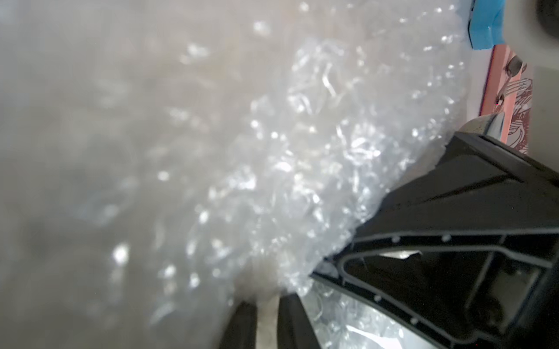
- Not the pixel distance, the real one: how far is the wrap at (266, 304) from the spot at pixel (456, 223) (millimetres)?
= 66
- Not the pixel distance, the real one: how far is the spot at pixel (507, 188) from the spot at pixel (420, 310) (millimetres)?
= 52
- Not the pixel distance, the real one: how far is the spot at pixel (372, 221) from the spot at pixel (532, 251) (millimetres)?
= 48
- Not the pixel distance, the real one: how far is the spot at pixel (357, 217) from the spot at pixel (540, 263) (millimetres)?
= 56
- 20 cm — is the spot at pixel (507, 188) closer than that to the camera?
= yes
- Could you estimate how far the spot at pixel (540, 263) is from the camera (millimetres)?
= 98
